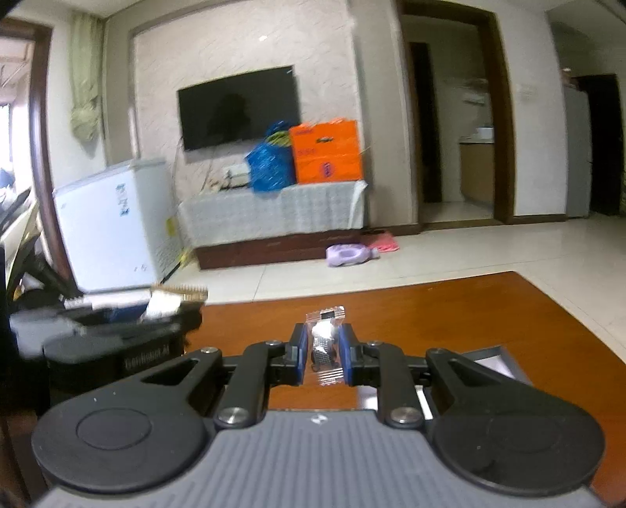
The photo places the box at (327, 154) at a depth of 6 ft.
